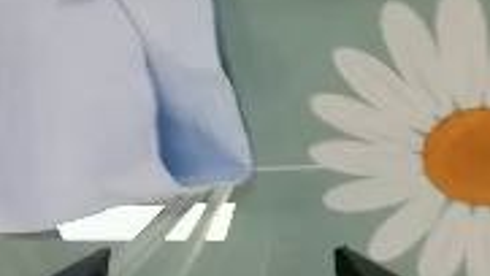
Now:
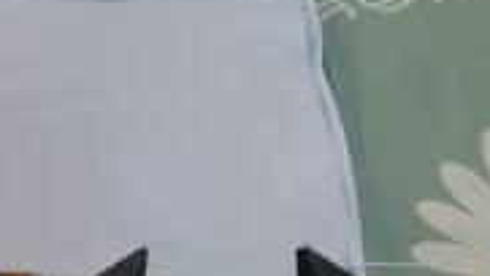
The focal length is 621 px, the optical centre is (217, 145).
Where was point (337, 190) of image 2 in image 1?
[218, 87]
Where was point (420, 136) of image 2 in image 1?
[306, 15]
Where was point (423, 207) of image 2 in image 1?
[318, 103]
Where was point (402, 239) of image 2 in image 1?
[297, 139]
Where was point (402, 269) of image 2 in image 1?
[301, 172]
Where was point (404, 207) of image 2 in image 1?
[296, 101]
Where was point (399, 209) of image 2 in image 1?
[291, 105]
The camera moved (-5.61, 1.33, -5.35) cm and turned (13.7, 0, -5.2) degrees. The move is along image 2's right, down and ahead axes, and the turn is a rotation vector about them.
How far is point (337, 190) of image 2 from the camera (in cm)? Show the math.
Match in image 1: (218, 87)
Lens distortion: small
Without the rotation = (218, 87) rotated by (-13.7, 0, 5.2) degrees = (216, 236)
Parallax in x = 216 − 337 = -121 px
Pixels from centre = 216 − 217 = -1 px
Depth = (focal length × move right − pixels from centre × move ahead) ÷ parallax = (621 × (-5.61) − (-1) × (-5.35)) ÷ (-121) = (-3483.81 − 5.35) ÷ (-121) = -3489.16 ÷ (-121) = 28.8 cm
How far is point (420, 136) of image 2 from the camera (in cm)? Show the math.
Match in image 1: (306, 15)
Lens distortion: small
Without the rotation = (306, 15) rotated by (-13.7, 0, 5.2) degrees = (309, 174)
Parallax in x = 309 − 420 = -111 px
Pixels from centre = 309 − 217 = 92 px
Depth = (focal length × move right − pixels from centre × move ahead) ÷ parallax = (621 × (-5.61) − 92 × (-5.35)) ÷ (-111) = (-3483.81 − (-492.2)) ÷ (-111) = -2991.61 ÷ (-111) = 27.0 cm
